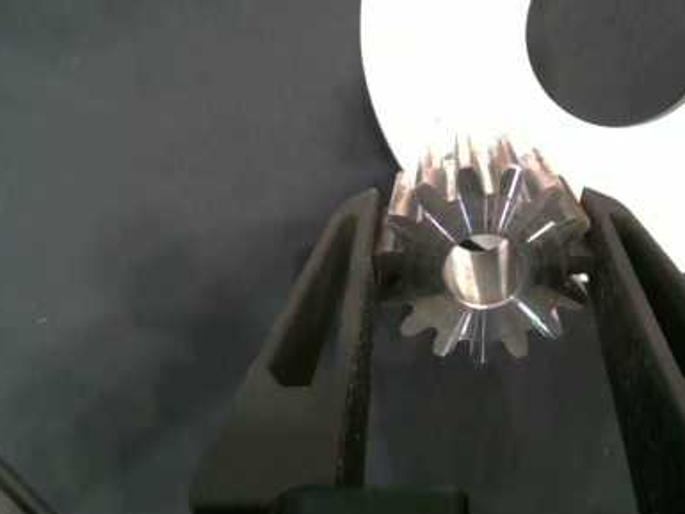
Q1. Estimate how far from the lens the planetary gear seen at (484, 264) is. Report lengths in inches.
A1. 4.3 inches

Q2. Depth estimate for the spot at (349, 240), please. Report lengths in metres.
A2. 0.109 metres

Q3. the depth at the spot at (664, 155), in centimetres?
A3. 14.1 centimetres

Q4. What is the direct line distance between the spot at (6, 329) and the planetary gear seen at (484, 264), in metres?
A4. 0.176 metres

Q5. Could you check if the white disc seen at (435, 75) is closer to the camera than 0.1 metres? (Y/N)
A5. N

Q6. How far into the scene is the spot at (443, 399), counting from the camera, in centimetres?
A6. 18.4 centimetres

